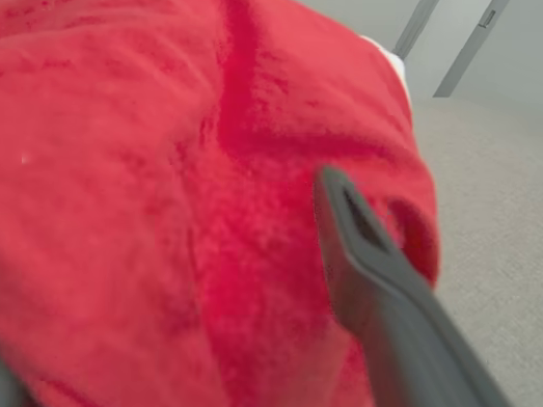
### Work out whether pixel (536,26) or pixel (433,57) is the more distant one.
pixel (433,57)

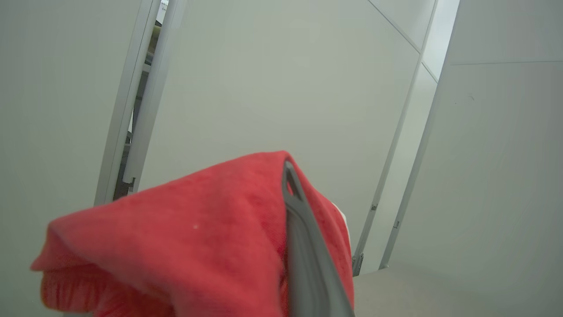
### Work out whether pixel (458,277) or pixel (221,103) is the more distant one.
pixel (458,277)

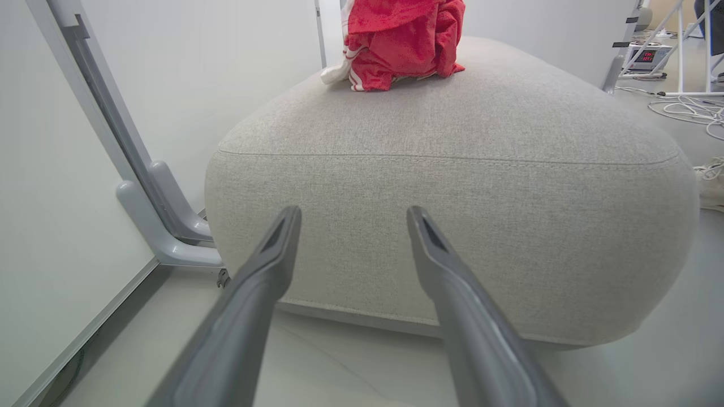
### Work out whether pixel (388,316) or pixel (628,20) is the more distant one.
pixel (628,20)

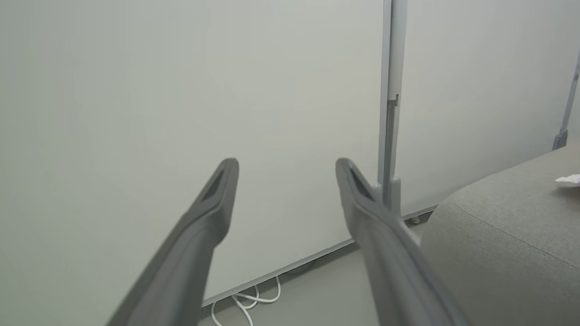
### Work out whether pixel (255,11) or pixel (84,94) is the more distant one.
pixel (255,11)

